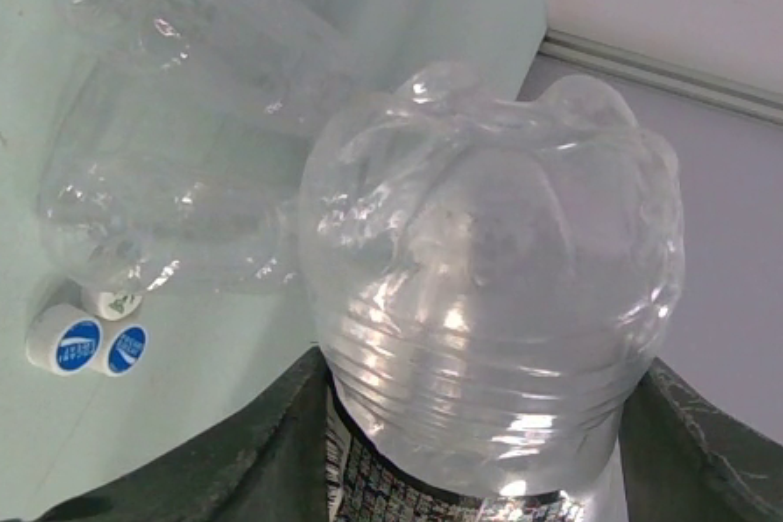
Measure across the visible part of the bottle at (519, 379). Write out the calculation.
Real size: about 5.0 cm
Edges: (333, 379), (638, 379)
Size in the image = 638 - 333 = 305 px
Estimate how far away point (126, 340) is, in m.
0.370
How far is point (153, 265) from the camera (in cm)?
39.1
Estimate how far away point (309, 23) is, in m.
0.446
